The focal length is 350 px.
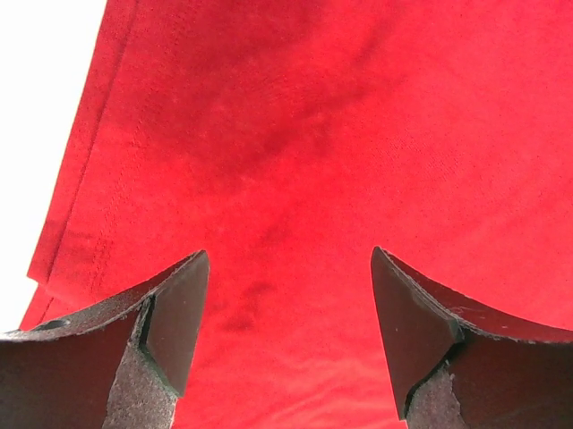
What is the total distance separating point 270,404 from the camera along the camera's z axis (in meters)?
0.300

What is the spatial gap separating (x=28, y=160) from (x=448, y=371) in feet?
0.659

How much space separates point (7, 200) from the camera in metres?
0.177

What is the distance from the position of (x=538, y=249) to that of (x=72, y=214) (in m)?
0.385

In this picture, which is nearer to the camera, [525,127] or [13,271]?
[13,271]

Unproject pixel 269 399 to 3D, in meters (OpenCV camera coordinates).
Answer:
(-0.019, 0.157, 0.297)

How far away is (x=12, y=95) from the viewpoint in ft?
0.525

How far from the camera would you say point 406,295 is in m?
0.103

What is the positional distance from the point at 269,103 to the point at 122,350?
6.19 inches

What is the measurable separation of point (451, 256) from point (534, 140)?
11.3 centimetres

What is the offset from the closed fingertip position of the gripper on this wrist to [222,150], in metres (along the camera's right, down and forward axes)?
(-0.038, -0.056, 0.052)

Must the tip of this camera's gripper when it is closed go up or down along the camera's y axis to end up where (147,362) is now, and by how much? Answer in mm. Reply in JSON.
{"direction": "down", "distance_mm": 18}

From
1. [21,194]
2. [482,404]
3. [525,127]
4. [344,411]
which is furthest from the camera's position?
[344,411]

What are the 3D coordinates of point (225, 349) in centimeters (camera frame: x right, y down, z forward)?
(-4.9, 10.0, 26.0)

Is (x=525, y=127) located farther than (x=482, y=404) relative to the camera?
Yes

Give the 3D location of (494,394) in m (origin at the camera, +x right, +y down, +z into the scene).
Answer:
(0.035, 0.031, 0.060)

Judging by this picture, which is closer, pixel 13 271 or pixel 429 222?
pixel 13 271

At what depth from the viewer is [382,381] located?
338 mm

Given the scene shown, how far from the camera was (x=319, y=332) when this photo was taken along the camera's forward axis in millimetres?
284

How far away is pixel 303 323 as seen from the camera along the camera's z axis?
10.80 inches

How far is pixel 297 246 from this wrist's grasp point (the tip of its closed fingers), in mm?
94

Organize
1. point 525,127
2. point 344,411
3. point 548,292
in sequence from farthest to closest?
point 548,292 > point 344,411 > point 525,127

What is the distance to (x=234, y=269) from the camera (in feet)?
0.771

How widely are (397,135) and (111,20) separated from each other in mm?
174

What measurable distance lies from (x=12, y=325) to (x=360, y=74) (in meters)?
0.253

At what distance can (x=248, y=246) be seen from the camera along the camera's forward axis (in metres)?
0.231

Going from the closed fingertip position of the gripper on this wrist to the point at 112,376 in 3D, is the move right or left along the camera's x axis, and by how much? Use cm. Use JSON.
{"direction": "left", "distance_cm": 3.4}
